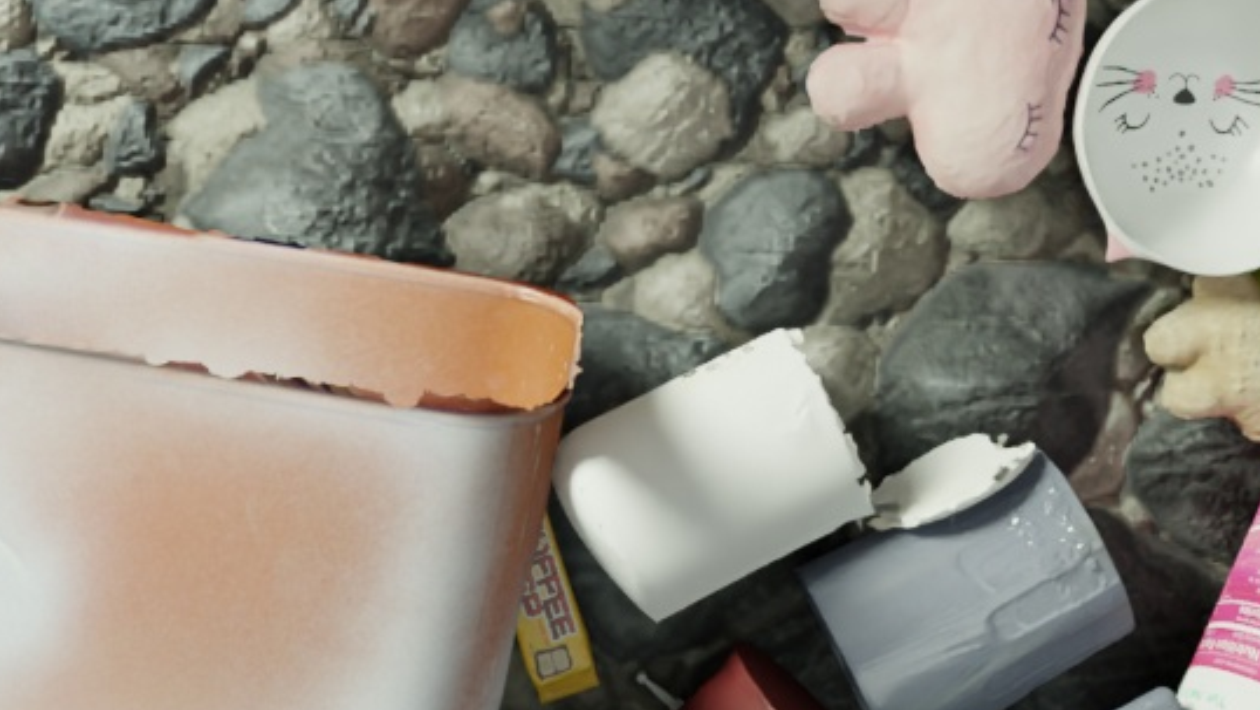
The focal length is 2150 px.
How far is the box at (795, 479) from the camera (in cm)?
80.0
